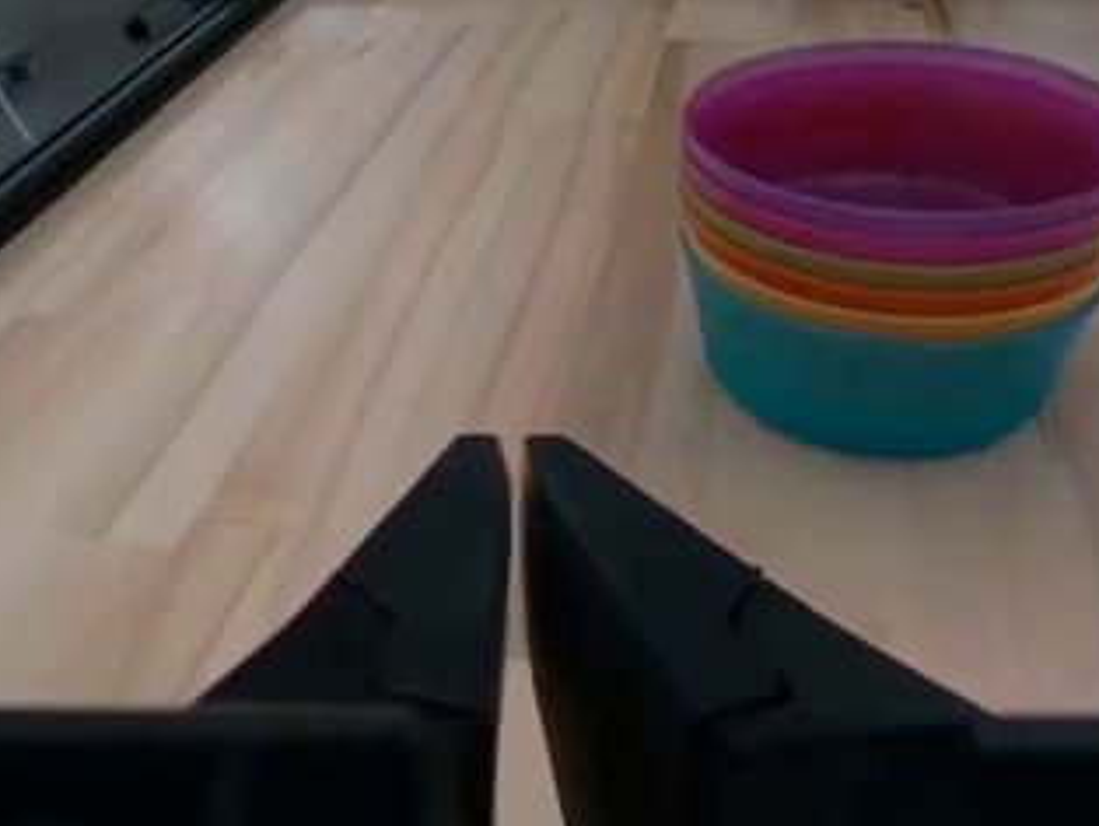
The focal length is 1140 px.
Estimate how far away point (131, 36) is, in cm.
372.4
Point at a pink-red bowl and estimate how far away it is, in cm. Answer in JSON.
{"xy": [897, 138], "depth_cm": 36.0}
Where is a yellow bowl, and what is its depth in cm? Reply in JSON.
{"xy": [827, 267], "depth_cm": 28.3}
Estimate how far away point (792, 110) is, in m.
0.358
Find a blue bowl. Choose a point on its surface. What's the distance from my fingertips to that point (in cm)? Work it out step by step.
Where the fingertips would meet: at (533, 500), depth ~ 11.0 cm
Blue bowl: at (876, 397), depth ~ 30.0 cm
Forward = object depth - fingertip depth = 30.0 - 11.0 = 19.0 cm
Right of the fingertips ~ 10.9 cm
Down from the fingertips ~ 0.6 cm
Total distance = sqrt(forward**2 + right**2 + down**2) = sqrt(19.0**2 + 10.9**2 + 0.6**2) = 21.9 cm
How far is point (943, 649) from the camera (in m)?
0.257
